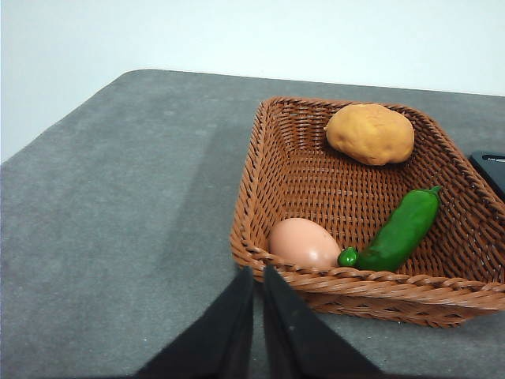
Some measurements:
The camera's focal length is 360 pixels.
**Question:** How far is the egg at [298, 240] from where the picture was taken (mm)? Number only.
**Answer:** 243

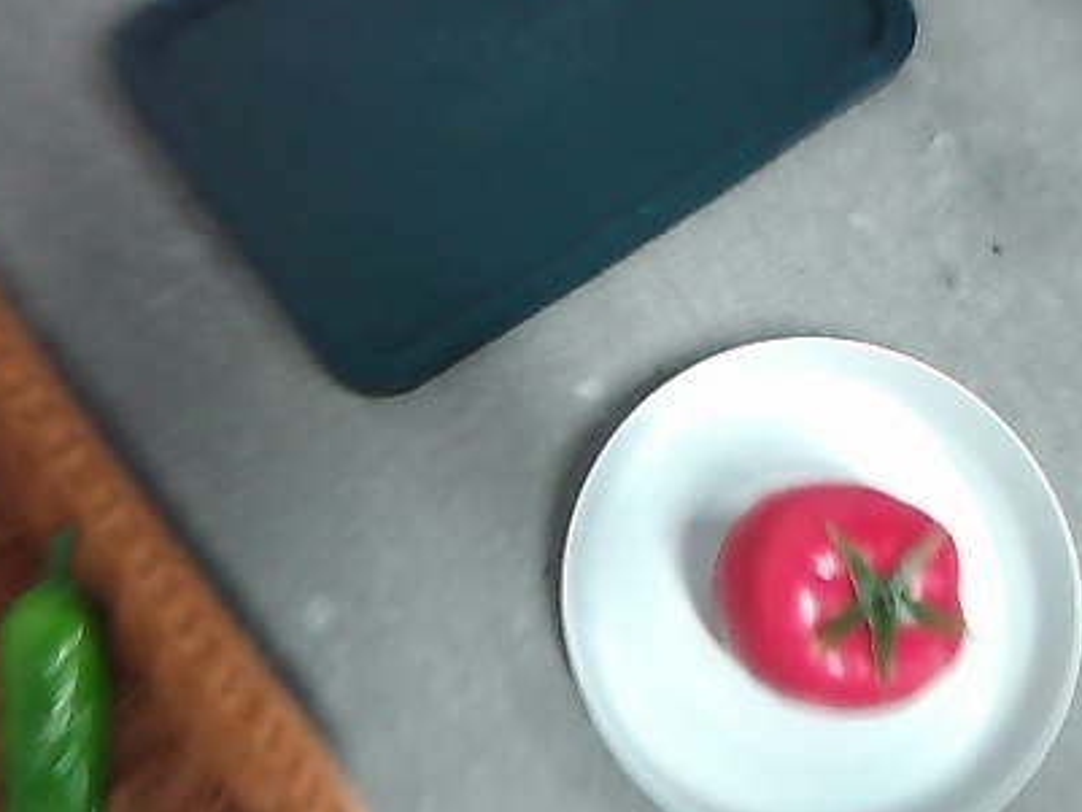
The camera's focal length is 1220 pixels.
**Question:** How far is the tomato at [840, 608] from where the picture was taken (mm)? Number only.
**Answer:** 377

